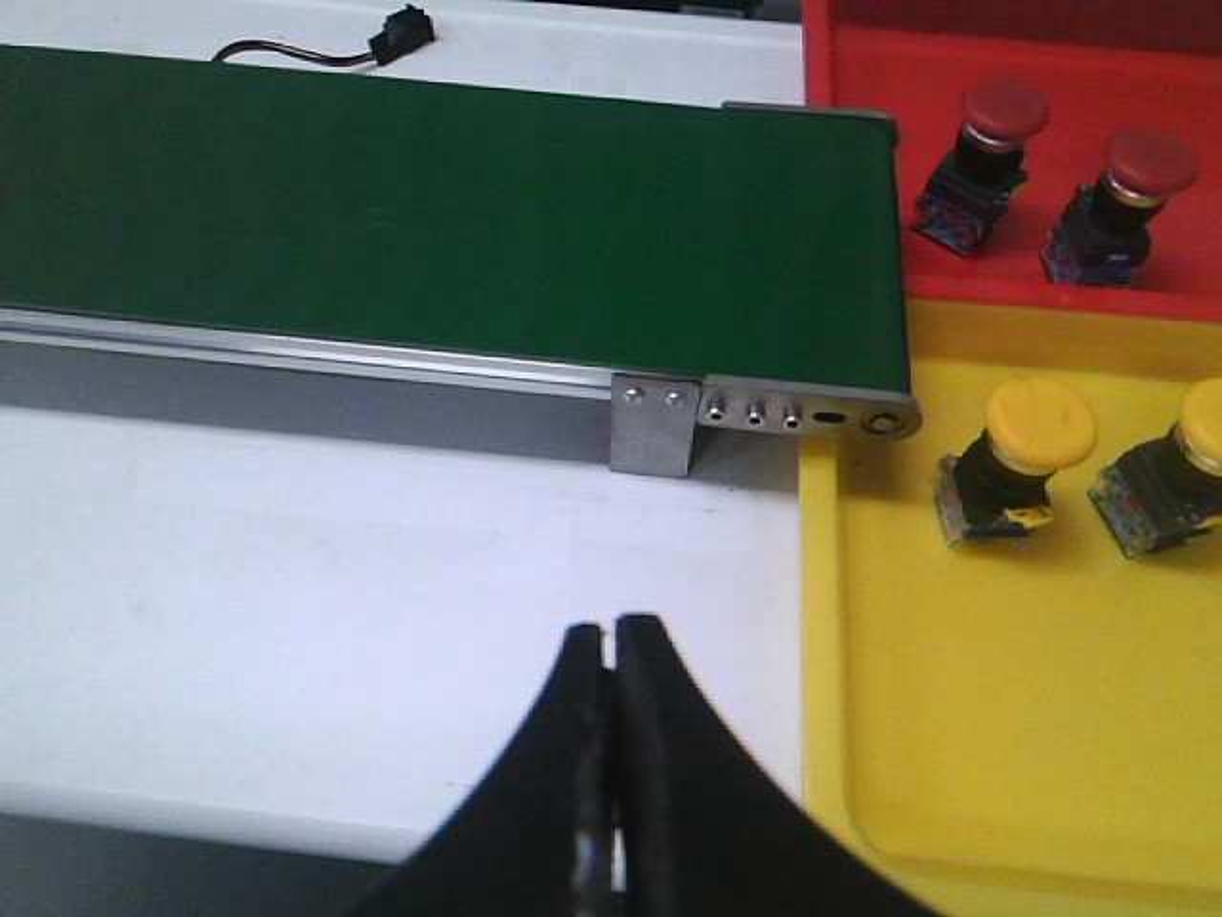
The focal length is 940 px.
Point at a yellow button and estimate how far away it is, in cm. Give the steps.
Pixel: (1041, 425)
Edges: (986, 426), (1096, 426)
Size in the image = 1096 - 986 = 110 px
Actual size ≈ 3.7 cm
Depth = focal length * actual size / size in the image = 940 * 3.7 / 110 = 31.6 cm
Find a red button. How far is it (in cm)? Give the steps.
Pixel: (1152, 161)
Edges: (1106, 162), (1198, 162)
Size in the image = 1198 - 1106 = 92 px
Actual size ≈ 3.7 cm
Depth = focal length * actual size / size in the image = 940 * 3.7 / 92 = 37.8 cm
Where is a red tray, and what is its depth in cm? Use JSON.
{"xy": [1114, 67], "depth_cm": 54.9}
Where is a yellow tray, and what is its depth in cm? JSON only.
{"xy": [1012, 702], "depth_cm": 34.9}
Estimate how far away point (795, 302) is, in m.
0.364
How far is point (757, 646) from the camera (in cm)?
36.2
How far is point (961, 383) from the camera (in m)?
0.428
